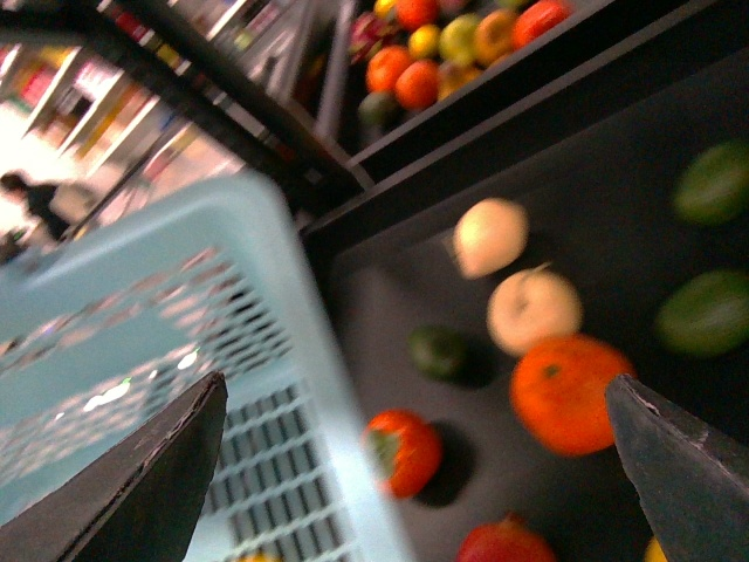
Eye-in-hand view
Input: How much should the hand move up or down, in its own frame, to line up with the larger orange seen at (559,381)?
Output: Move 17.2cm down.
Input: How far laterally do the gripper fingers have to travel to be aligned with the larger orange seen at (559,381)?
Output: Just about 13.4cm to the right.
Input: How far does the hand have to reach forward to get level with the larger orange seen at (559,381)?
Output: The larger orange seen at (559,381) is 19.8cm ahead.
